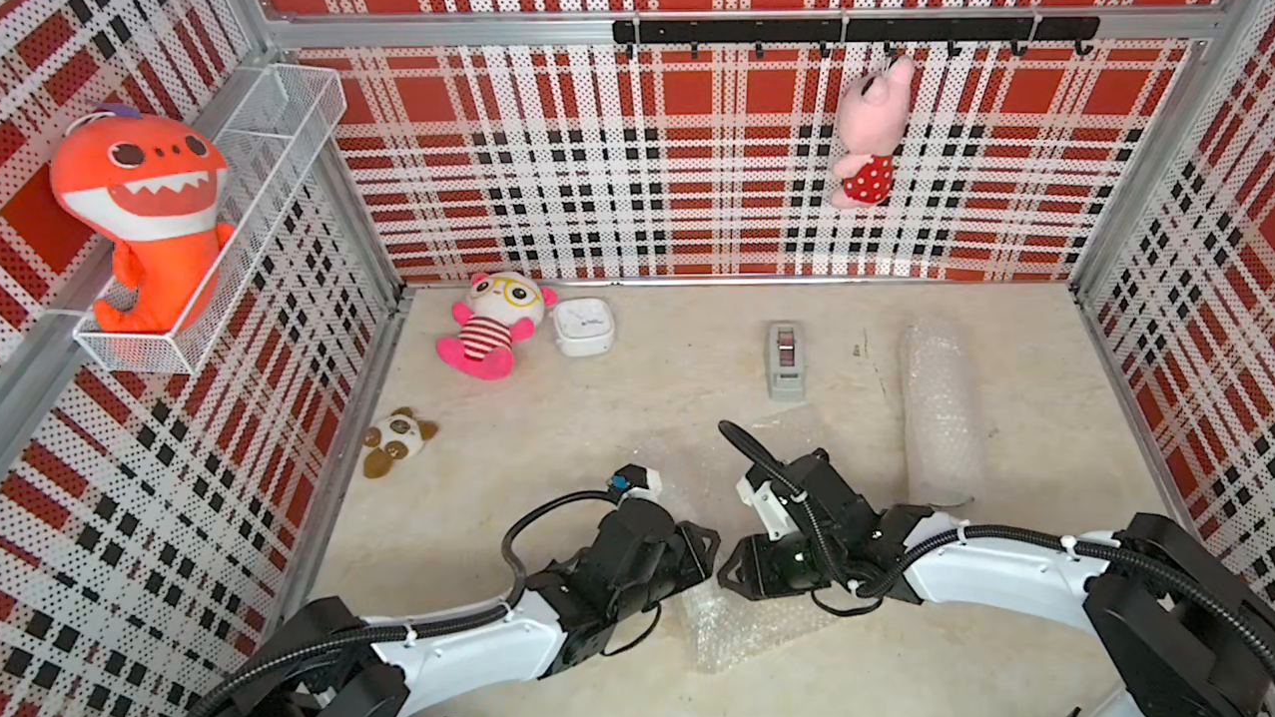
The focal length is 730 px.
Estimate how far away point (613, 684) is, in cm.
83.7
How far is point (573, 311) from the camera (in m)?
1.16
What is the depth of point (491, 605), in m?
0.57
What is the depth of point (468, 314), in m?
1.11
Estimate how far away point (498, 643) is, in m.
0.55
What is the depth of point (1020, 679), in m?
0.84
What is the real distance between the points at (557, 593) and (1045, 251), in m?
0.98
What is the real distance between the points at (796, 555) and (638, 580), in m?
0.17
